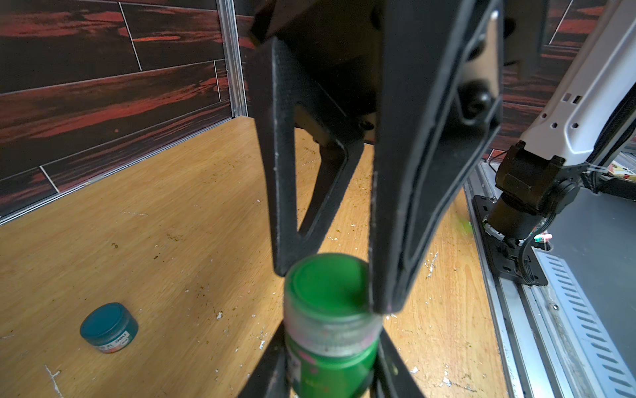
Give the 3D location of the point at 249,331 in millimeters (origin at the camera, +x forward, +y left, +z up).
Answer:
(247, 84, -135)

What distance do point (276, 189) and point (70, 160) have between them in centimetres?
56.7

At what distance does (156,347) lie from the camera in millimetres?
228

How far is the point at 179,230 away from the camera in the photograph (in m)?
0.349

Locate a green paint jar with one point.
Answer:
[332,365]

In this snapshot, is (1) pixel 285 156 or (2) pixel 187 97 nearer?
(1) pixel 285 156

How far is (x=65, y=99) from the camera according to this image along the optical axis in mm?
381

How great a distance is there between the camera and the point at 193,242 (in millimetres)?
333

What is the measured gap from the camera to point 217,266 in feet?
1.000

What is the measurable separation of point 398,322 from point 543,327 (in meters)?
0.185

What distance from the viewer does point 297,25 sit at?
0.233ft

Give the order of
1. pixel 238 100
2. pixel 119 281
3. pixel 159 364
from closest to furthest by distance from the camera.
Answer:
pixel 159 364, pixel 119 281, pixel 238 100

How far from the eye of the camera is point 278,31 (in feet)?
0.243

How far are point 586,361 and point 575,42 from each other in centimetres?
61.3

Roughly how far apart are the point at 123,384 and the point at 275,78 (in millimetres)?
290

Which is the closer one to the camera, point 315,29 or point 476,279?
point 315,29

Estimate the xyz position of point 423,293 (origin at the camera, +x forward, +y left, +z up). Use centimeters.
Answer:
(30.3, -13.2, -11.7)

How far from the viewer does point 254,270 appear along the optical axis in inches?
12.01
